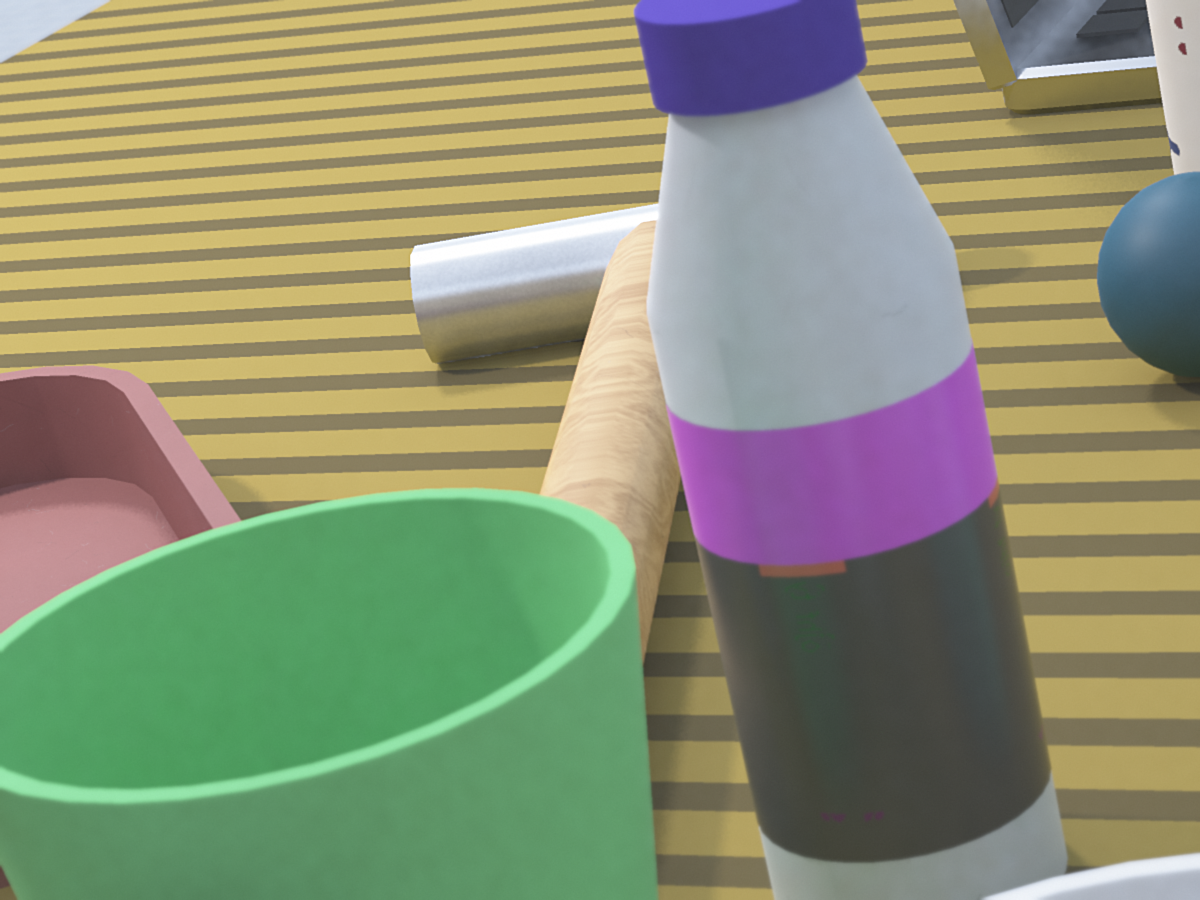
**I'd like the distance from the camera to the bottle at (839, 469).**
Around 49.6 cm

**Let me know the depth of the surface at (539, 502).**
Around 46.4 cm

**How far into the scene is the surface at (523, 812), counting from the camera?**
Around 41.5 cm

